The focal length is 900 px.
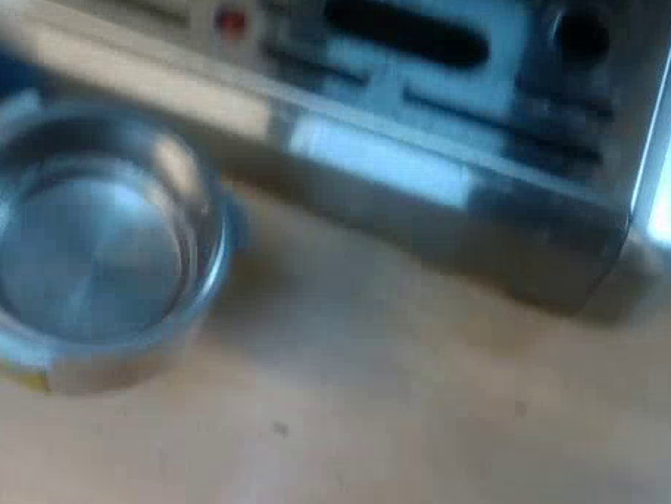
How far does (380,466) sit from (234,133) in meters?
0.125

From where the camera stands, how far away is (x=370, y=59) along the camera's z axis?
0.959 feet

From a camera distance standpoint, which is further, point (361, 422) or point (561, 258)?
point (361, 422)

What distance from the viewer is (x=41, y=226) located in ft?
0.760

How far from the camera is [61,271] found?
0.753 ft

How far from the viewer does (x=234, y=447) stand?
31.3cm

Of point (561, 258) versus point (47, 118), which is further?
point (561, 258)

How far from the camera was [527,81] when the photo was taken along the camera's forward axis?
0.292 m

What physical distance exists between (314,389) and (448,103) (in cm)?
11.0

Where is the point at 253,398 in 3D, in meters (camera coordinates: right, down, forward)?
(-0.029, 0.052, 0.318)

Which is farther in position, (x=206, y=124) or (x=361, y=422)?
(x=361, y=422)

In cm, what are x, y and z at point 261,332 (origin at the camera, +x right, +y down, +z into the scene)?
(-2.7, 2.9, 32.5)

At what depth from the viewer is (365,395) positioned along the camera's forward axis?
1.052 ft

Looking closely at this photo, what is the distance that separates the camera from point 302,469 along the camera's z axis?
31.2 centimetres

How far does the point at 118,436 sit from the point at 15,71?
0.129 metres

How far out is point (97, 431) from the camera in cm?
31.2

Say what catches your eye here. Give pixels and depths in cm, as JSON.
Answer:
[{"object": "machine", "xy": [465, 96], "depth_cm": 29.0}]

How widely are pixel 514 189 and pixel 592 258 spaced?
33 mm
